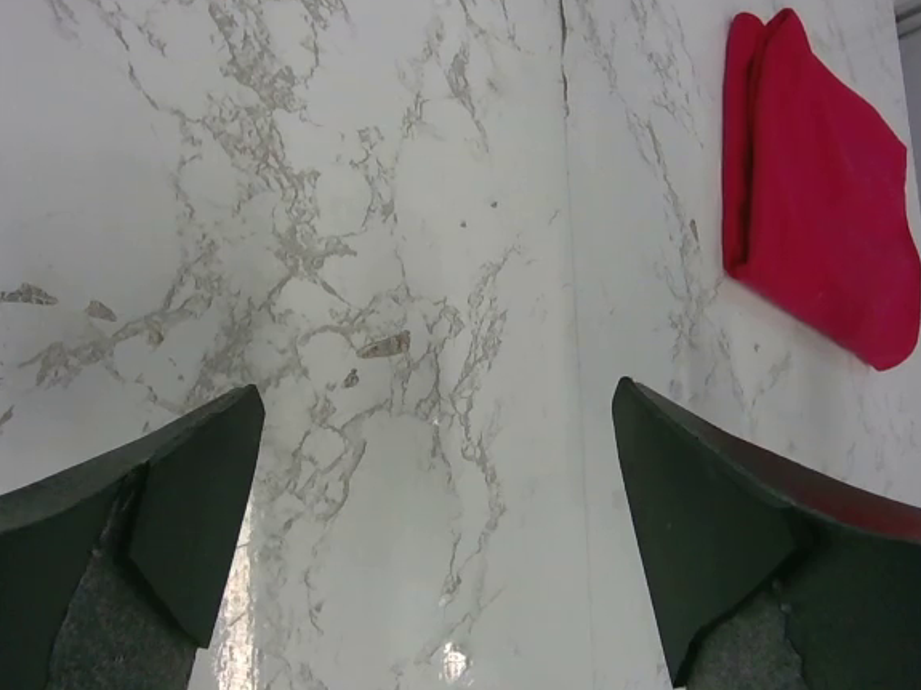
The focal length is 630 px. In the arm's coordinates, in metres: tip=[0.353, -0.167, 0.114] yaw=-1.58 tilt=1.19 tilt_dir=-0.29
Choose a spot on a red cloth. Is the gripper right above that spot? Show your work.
Red cloth: pixel (819, 237)
Spot straight below the gripper: (282, 424)
Error right in the image ≈ 0.372 m
Error up in the image ≈ 0.138 m
Image right, in the arm's axes = (cos(yaw), sin(yaw)) = (cos(-1.58), sin(-1.58)) = (-0.009, -1.000)
Image up, in the arm's axes = (-sin(yaw), cos(yaw)) = (1.000, -0.009)
Move = error right * image right + error up * image up = 0.372 * (-0.009, -1.000) + 0.138 * (1.000, -0.009) = (0.135, -0.373) m
Target = tip + move = (0.353, -0.167) + (0.135, -0.373) = (0.488, -0.540) m
Length of the move = sqrt(0.135^2 + (-0.373)^2) = 0.397 m
Lined up (within 0.02 m)? 0.397 >= 0.02, so no
